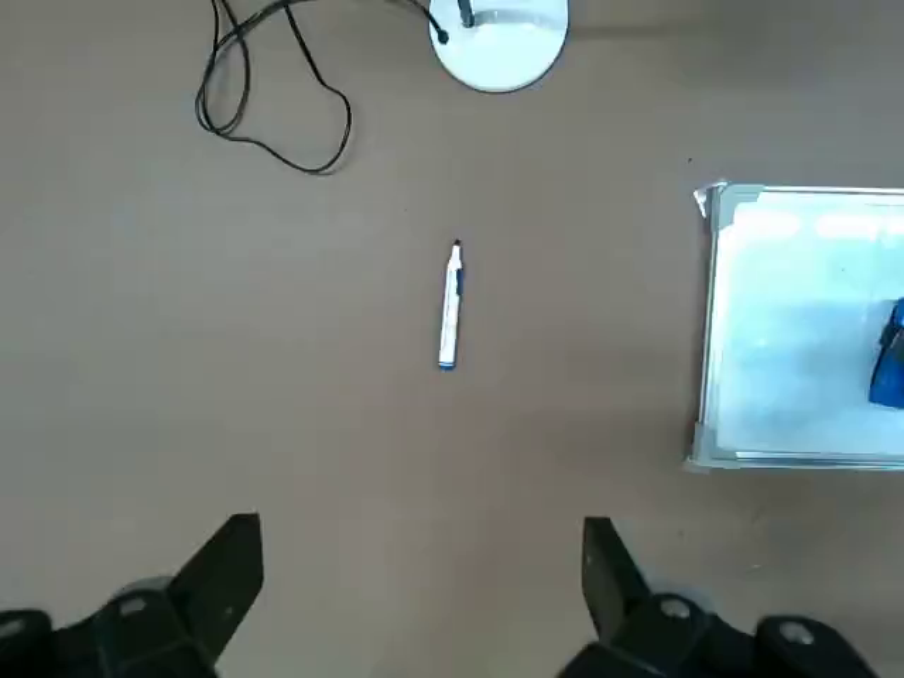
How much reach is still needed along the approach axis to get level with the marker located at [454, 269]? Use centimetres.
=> 43.3 centimetres
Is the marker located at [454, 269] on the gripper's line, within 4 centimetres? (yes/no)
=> No
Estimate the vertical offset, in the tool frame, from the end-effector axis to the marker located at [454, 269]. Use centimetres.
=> 7.8 centimetres up
